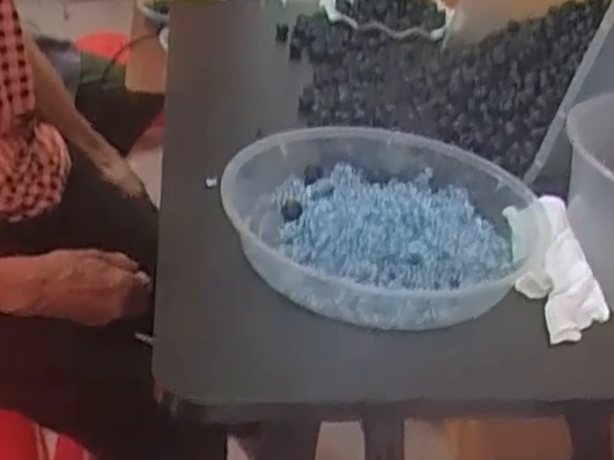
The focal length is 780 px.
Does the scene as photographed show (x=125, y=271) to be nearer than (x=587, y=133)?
No

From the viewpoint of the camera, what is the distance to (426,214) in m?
0.56

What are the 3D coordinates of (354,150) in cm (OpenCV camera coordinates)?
(4.1, -6.9, 68.0)

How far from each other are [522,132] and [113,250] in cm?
41.2

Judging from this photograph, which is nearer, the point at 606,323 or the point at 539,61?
the point at 606,323

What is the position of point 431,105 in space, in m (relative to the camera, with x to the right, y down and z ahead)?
(0.133, -0.133, 0.837)

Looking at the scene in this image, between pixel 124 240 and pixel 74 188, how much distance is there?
0.09 meters

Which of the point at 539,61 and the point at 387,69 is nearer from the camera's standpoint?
the point at 539,61

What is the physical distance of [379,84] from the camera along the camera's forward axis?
0.91m

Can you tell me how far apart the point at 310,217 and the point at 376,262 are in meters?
0.08

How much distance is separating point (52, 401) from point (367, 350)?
14.14 inches

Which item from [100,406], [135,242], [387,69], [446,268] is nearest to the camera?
[446,268]

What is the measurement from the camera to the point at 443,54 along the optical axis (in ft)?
3.05

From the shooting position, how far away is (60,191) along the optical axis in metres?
0.83

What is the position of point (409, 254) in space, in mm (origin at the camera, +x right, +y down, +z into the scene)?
(69, 17, 527)

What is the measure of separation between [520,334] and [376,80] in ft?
1.51

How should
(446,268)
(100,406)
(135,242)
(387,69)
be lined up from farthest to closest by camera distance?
(387,69) > (135,242) > (100,406) > (446,268)

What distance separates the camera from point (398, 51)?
3.154 ft

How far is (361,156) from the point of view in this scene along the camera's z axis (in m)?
0.67

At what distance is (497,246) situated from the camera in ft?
1.92

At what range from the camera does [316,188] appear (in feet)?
2.08

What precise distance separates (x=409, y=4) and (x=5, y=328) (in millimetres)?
704

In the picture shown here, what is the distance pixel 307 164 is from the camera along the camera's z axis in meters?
0.68
